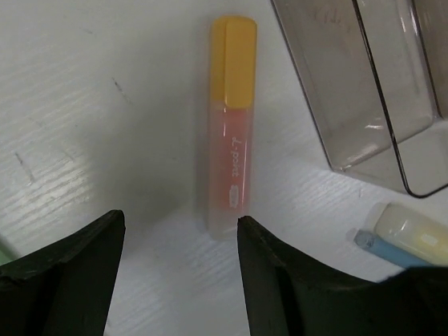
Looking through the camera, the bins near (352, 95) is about 18 cm away.
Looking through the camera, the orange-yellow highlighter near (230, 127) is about 17 cm away.
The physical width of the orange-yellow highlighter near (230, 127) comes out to 2 cm.
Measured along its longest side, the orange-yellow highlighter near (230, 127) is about 12 cm.
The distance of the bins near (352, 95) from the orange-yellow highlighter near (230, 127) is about 8 cm.
